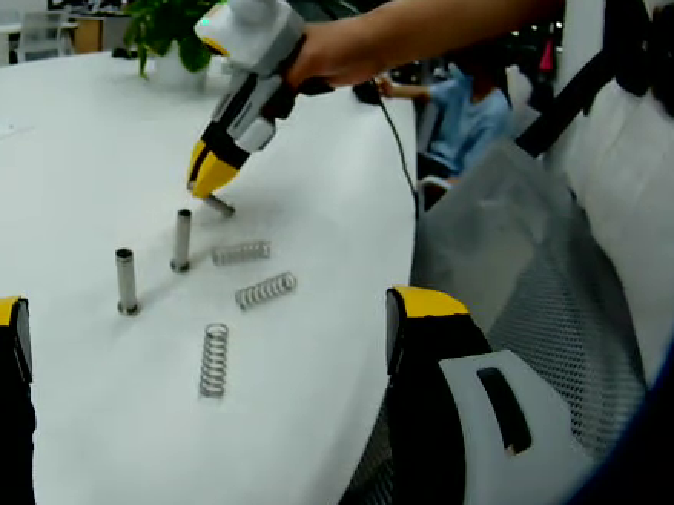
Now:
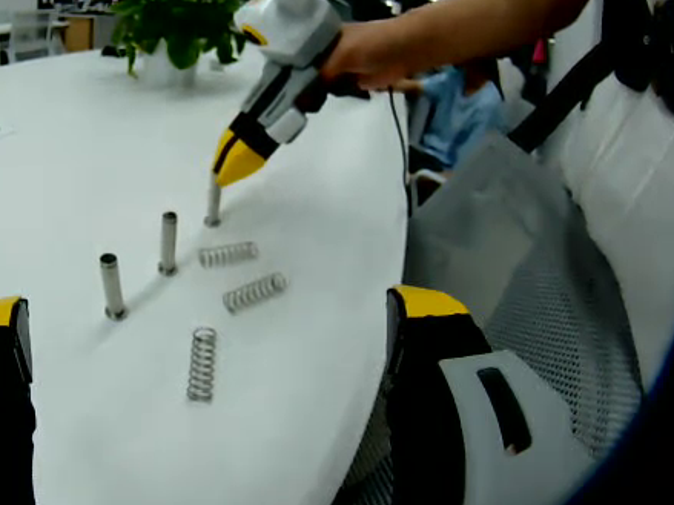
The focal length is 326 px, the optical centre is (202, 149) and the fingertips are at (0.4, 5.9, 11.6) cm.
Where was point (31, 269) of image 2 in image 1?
[38, 268]
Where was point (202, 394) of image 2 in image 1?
[214, 390]
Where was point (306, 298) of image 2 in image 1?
[316, 297]
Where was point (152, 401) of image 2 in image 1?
[163, 397]
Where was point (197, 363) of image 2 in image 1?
[209, 359]
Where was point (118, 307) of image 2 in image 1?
[131, 303]
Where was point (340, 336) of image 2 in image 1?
[349, 336]
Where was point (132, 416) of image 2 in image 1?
[143, 412]
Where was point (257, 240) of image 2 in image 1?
[269, 239]
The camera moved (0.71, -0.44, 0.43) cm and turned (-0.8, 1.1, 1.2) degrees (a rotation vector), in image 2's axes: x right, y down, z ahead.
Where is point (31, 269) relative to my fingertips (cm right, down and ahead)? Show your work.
Match in image 1: (38, 268)
Lens distortion: too large to triangulate
Estimated depth ≈ 24.0 cm
Right of the camera ≈ -14.8 cm
Down from the camera ≈ 10.4 cm
From the fingertips = (right, down, depth) − fingertips = (-14.8, 10.4, 24.0) − (0.4, 5.9, 11.6) = (-15.2, 4.5, 12.4) cm
Between the fingers? no
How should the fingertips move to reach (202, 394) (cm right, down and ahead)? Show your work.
Match in image 1: (214, 390)
Lens distortion: too large to triangulate
Estimated depth ≈ 16.3 cm
Right of the camera ≈ 0.0 cm
Down from the camera ≈ 15.5 cm
From the fingertips = (right, down, depth) − fingertips = (0.0, 15.5, 16.3) − (0.4, 5.9, 11.6) = (-0.4, 9.6, 4.7) cm
Between the fingers? no
